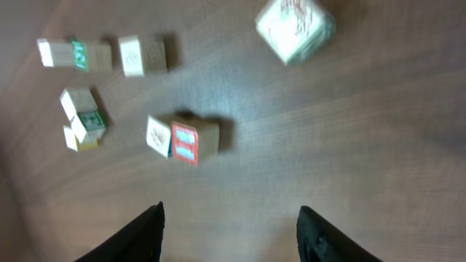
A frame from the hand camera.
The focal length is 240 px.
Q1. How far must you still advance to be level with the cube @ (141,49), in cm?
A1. about 14.6 centimetres

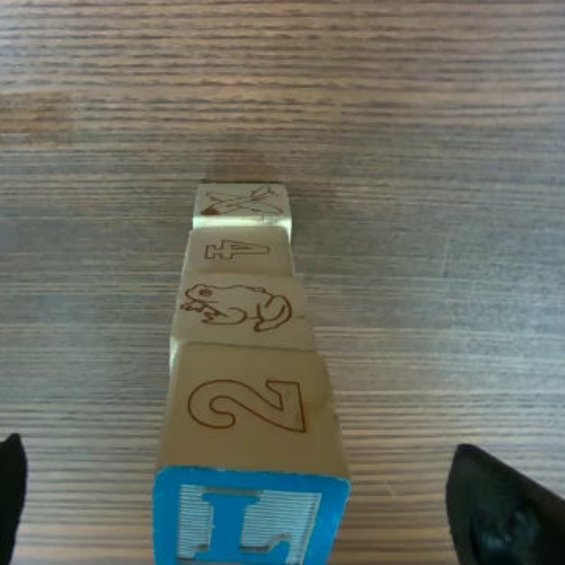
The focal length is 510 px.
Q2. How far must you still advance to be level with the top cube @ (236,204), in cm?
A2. about 8.5 centimetres

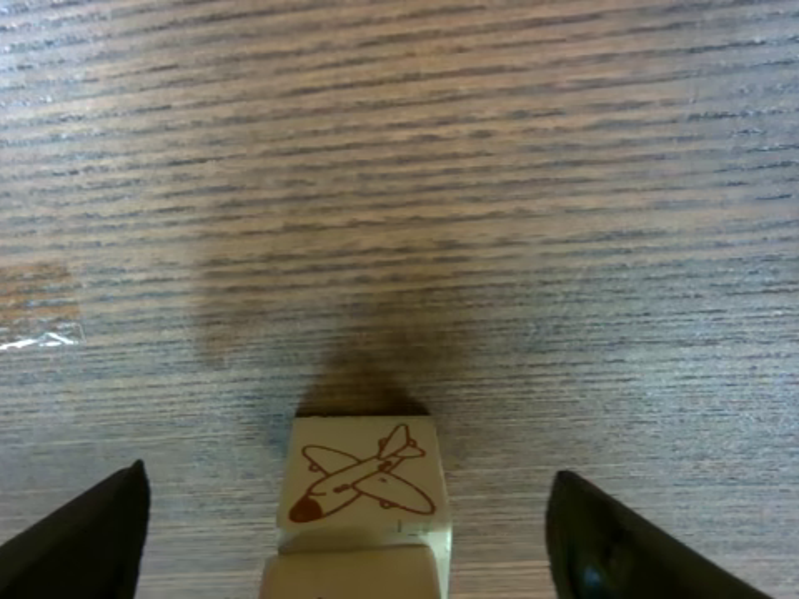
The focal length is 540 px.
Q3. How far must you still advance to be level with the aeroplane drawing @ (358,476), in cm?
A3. about 0.5 centimetres

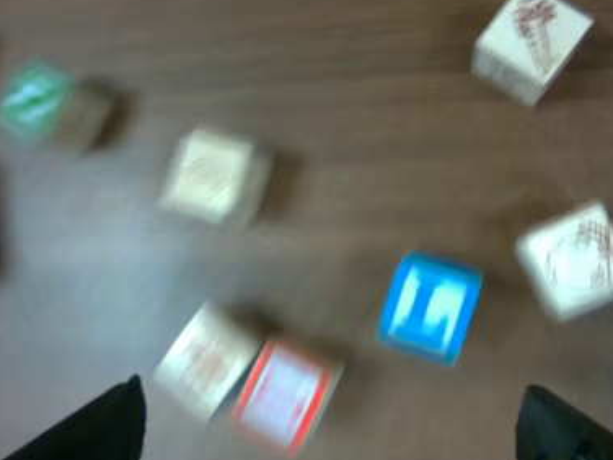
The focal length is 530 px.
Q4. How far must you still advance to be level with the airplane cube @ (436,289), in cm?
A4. about 9.3 centimetres

